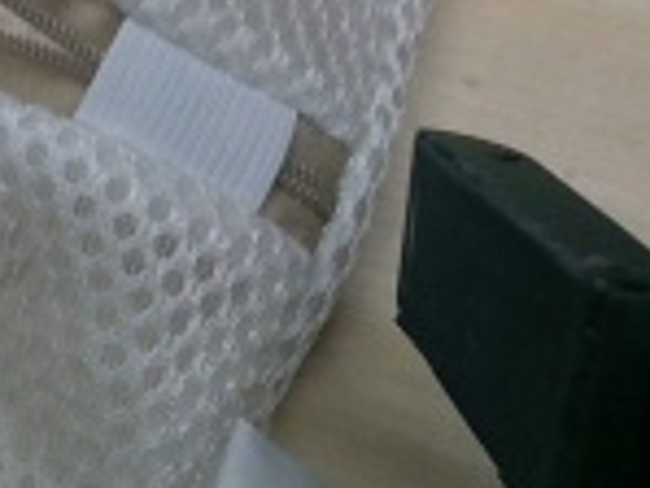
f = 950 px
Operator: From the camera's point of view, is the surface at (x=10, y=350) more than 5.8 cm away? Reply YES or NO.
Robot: YES
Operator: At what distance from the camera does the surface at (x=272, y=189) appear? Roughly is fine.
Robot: 11 cm
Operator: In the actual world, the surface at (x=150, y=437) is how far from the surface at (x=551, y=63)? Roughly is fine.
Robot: 8 cm
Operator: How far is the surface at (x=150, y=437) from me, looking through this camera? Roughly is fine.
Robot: 10 cm
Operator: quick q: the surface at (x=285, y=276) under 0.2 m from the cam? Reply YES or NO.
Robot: YES
